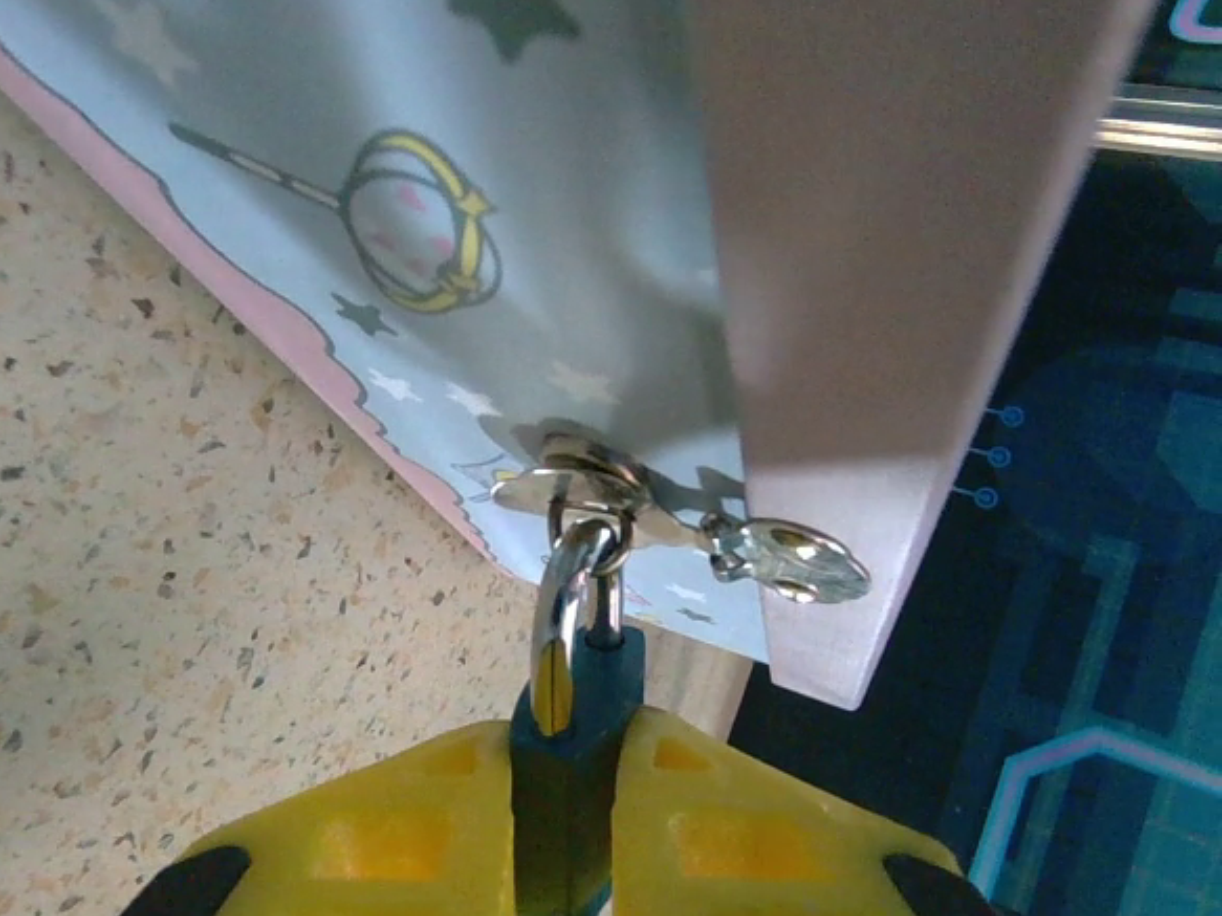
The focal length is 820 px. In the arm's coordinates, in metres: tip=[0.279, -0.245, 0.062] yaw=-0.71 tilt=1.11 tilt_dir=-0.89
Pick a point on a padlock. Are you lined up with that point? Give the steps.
Padlock: at (573, 766)
Going straight down, the gripper lands at: (230, 608)
Offset right in the picture ~ -0.006 m (measured in the arm's xy plane; from this camera angle, the point appears right of the landing spot)
Offset up in the picture ~ 0.010 m (measured in the arm's xy plane; from this camera angle, the point appears below the landing spot)
Picture right, in the arm's axes = (cos(yaw), sin(yaw)) = (cos(-0.71), sin(-0.71)) = (0.758, -0.652)
Picture up, in the arm's axes = (-sin(yaw), cos(yaw)) = (0.652, 0.758)
Move = offset right * picture right + offset up * picture up = -0.006 * (0.758, -0.652) + 0.010 * (0.652, 0.758) = (0.002, 0.011) m
New position = tip + move = (0.279, -0.245) + (0.002, 0.011) = (0.281, -0.234) m
Distance to move = sqrt(0.002**2 + 0.011**2) = 0.011 m
Lined up (within 0.02 m)? 0.011 < 0.02, so yes
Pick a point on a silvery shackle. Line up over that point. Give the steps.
Silvery shackle: at (562, 613)
Going straight down, the gripper lands at: (230, 608)
Offset right in the picture ~ 0.002 m
Offset up in the picture ~ 0.022 m
Picture right, in the arm's axes = (cos(yaw), sin(yaw)) = (cos(-0.71), sin(-0.71)) = (0.758, -0.652)
Picture up, in the arm's axes = (-sin(yaw), cos(yaw)) = (0.652, 0.758)
Move = offset right * picture right + offset up * picture up = 0.002 * (0.758, -0.652) + 0.022 * (0.652, 0.758) = (0.016, 0.015) m
New position = tip + move = (0.279, -0.245) + (0.016, 0.015) = (0.295, -0.230) m
Distance to move = sqrt(0.016**2 + 0.015**2) = 0.022 m
Lined up to begin with (within 0.02 m)? 0.022 >= 0.02, so no
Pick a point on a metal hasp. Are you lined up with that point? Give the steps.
Metal hasp: at (583, 474)
Going straight down, the gripper lands at: (230, 608)
Offset right in the picture ~ 0.012 m
Offset up in the picture ~ 0.032 m
Picture right, in the arm's axes = (cos(yaw), sin(yaw)) = (cos(-0.71), sin(-0.71)) = (0.758, -0.652)
Picture up, in the arm's axes = (-sin(yaw), cos(yaw)) = (0.652, 0.758)
Move = offset right * picture right + offset up * picture up = 0.012 * (0.758, -0.652) + 0.032 * (0.652, 0.758) = (0.030, 0.016) m
New position = tip + move = (0.279, -0.245) + (0.030, 0.016) = (0.309, -0.229) m
Distance to move = sqrt(0.030**2 + 0.016**2) = 0.034 m
Lined up (within 0.02 m)? 0.034 >= 0.02, so no
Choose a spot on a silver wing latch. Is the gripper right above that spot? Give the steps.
Silver wing latch: at (787, 560)
Going straight down, the gripper lands at: (230, 608)
Offset right in the picture ~ 0.017 m
Offset up in the picture ~ 0.024 m
Picture right, in the arm's axes = (cos(yaw), sin(yaw)) = (cos(-0.71), sin(-0.71)) = (0.758, -0.652)
Picture up, in the arm's axes = (-sin(yaw), cos(yaw)) = (0.652, 0.758)
Move = offset right * picture right + offset up * picture up = 0.017 * (0.758, -0.652) + 0.024 * (0.652, 0.758) = (0.029, 0.007) m
New position = tip + move = (0.279, -0.245) + (0.029, 0.007) = (0.308, -0.238) m
Distance to move = sqrt(0.029**2 + 0.007**2) = 0.030 m
Lined up (within 0.02 m)? 0.030 >= 0.02, so no
